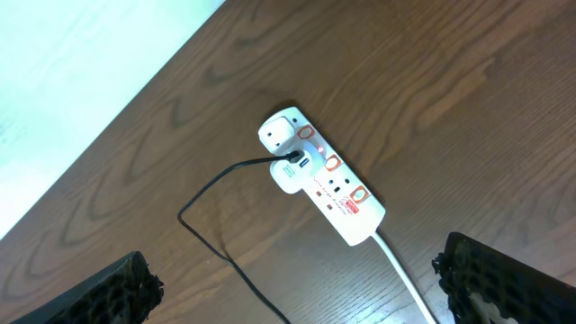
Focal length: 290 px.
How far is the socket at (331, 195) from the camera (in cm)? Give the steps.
Actual span: about 20.5 cm
Opposite edges: (266, 122), (368, 237)
Span in pixels = sqrt((368 - 266)^2 + (237 - 122)^2) = 154 px
Depth = focal length * actual span / span in pixels = 290 * 20.5 / 154 = 38.6 cm
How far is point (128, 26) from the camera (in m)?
0.399
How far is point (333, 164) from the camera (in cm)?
39.2
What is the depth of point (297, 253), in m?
0.423
